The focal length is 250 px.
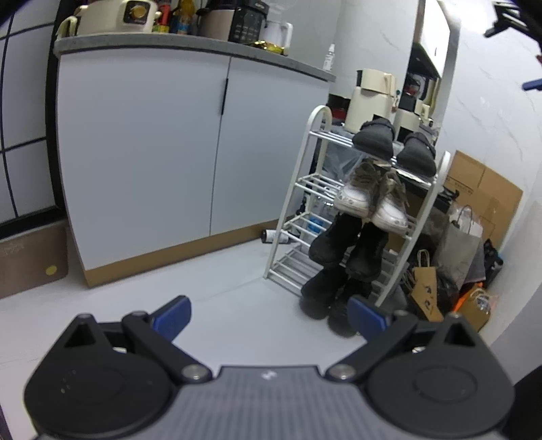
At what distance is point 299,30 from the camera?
3.830ft

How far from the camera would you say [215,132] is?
0.738m

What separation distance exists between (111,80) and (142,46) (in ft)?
0.390

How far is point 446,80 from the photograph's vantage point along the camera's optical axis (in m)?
2.090

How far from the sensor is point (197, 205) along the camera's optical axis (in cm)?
85.9

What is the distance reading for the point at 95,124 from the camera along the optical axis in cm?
48.1

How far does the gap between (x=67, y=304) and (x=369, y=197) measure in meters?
1.032

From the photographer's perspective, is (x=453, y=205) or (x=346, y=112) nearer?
(x=453, y=205)

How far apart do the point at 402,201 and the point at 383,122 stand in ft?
0.783

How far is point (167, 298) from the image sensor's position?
788 mm

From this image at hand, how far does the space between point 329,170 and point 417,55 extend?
1.735 metres

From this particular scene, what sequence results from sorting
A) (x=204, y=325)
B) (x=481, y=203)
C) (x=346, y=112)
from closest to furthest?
(x=204, y=325)
(x=481, y=203)
(x=346, y=112)

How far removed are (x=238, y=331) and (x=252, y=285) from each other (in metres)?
0.220

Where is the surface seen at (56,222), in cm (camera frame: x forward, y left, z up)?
(91.0, 105.9, 7.9)

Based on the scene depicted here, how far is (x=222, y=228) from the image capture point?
999 millimetres

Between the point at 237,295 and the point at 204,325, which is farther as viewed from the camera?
the point at 237,295

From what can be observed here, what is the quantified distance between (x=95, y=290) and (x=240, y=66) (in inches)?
35.40

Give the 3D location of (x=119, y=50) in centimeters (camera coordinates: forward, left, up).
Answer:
(40.6, 37.4, 47.1)

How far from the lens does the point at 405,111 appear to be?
1.333 meters

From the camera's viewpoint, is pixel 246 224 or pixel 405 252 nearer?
pixel 405 252

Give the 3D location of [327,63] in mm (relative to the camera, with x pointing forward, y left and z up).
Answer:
(862, -248, 751)

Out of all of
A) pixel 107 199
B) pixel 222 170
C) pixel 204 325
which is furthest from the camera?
pixel 222 170

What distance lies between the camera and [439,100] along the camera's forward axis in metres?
2.212
